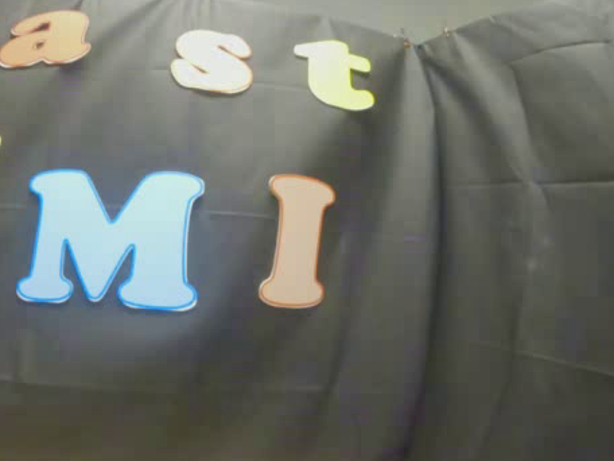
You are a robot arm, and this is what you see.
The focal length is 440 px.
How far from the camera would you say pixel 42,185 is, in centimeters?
About 70.1 cm.
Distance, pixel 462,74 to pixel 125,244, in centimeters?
About 95.1 cm.
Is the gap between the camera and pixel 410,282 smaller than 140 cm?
Yes.
